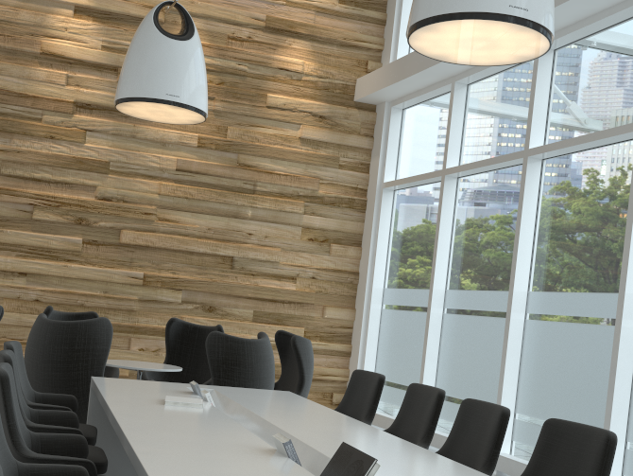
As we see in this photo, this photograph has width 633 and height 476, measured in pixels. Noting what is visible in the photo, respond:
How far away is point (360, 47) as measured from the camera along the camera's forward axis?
1176 centimetres

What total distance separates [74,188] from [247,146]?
2293mm

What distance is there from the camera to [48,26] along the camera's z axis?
10.6m

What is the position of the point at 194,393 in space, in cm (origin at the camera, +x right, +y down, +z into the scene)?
(-82, 104, 553)

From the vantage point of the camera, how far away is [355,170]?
11.6 metres

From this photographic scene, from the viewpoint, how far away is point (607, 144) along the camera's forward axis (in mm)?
7659

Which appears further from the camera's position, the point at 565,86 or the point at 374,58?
the point at 374,58

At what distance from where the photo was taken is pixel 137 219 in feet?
35.2

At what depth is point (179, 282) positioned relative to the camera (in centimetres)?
1083

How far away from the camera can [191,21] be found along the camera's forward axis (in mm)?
8091

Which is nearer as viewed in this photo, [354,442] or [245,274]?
[354,442]

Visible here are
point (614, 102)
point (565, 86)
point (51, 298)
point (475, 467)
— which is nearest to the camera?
point (475, 467)

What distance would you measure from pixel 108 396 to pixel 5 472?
5.74ft

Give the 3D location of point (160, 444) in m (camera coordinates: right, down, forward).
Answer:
(-0.66, 0.86, 3.44)

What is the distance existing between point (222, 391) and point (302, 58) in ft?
21.8

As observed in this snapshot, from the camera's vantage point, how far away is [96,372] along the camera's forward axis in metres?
6.37

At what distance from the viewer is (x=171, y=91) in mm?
7676

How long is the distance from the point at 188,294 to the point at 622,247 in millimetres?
5645

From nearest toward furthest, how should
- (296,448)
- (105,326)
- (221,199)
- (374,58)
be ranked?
(296,448)
(105,326)
(221,199)
(374,58)

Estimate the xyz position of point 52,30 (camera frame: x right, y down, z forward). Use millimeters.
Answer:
(-3273, -2548, 10609)

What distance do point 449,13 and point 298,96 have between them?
6632 mm

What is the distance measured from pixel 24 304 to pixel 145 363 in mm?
3085

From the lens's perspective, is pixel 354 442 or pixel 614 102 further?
pixel 614 102
